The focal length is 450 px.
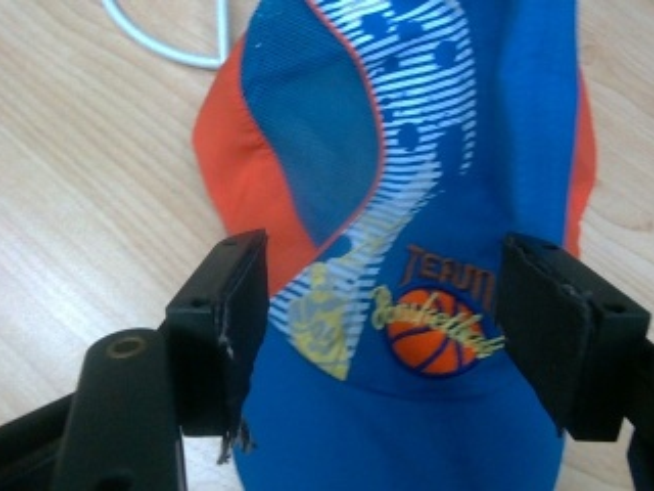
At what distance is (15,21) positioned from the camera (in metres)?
0.22

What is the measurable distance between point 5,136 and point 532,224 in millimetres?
227

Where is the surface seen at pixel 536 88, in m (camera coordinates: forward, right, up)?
(0.137, 0.066, 0.049)

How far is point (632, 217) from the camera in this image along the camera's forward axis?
21.9cm

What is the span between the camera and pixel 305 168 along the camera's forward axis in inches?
7.30

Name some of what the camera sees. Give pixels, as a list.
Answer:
- cap [438, 154]

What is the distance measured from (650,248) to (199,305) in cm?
23.2

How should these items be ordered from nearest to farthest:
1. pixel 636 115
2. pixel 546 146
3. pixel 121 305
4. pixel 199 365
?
pixel 199 365 → pixel 546 146 → pixel 121 305 → pixel 636 115

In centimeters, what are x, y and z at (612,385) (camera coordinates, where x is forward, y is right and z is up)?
(7.0, 4.6, -2.2)

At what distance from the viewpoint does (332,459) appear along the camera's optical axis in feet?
0.52

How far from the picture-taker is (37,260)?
0.20 metres

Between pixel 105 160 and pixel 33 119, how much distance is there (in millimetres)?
40

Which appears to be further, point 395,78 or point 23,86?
point 23,86

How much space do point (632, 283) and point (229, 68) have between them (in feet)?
0.70

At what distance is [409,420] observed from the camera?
0.15 metres

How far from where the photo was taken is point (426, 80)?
0.543ft

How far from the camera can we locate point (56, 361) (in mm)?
188

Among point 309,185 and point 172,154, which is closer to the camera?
point 309,185
